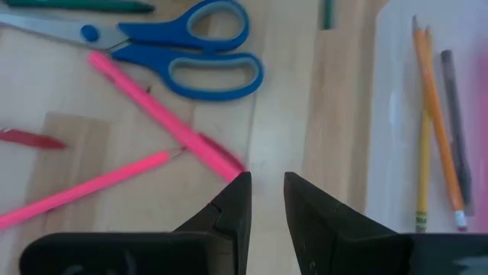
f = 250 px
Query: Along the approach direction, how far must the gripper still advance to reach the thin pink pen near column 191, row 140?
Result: 5.9 cm.
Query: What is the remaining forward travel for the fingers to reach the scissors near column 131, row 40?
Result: 8.2 cm.
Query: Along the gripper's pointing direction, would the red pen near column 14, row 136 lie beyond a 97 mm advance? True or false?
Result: False.
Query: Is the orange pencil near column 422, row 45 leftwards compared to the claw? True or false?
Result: False.
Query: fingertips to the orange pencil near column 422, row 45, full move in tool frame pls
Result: 15.6 cm to the right, then 5.6 cm up, then 15.1 cm forward.
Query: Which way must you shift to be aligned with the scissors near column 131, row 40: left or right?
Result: Left.
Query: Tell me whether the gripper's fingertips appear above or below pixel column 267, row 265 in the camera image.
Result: Above.
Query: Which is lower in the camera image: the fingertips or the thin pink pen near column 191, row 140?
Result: The fingertips.
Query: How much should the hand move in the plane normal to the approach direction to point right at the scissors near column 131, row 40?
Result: 8.7 cm to the left, then 5.9 cm up.
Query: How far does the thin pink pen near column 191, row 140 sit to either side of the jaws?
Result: 4.7 cm to the left.
